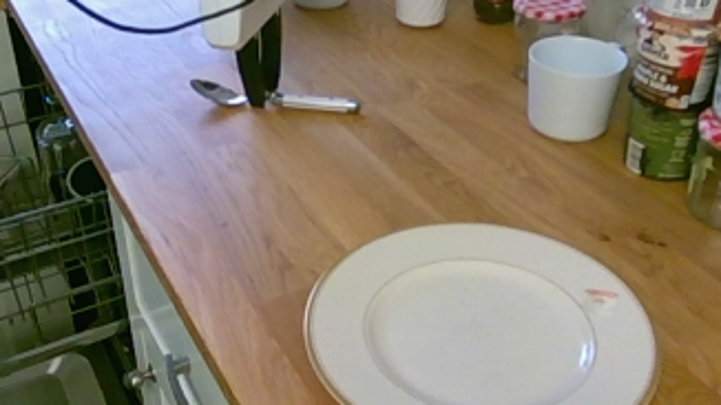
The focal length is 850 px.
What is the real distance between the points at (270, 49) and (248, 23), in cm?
11.9
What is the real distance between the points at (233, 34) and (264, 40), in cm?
14.0
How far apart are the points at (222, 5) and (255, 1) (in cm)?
5.3
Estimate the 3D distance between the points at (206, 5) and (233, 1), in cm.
2.9
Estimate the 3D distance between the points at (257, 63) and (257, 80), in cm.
2.2
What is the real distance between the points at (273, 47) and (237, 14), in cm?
15.1
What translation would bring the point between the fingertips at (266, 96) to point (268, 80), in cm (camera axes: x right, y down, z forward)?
0.1, -2.0, 1.9
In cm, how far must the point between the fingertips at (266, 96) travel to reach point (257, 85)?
5.0
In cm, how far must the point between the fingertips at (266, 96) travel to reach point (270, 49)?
5.3
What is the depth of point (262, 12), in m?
0.883
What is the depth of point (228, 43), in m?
0.836
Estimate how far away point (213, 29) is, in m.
0.833
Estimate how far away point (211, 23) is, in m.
0.831
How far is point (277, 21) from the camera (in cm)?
95.0
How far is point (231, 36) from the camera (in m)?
0.831
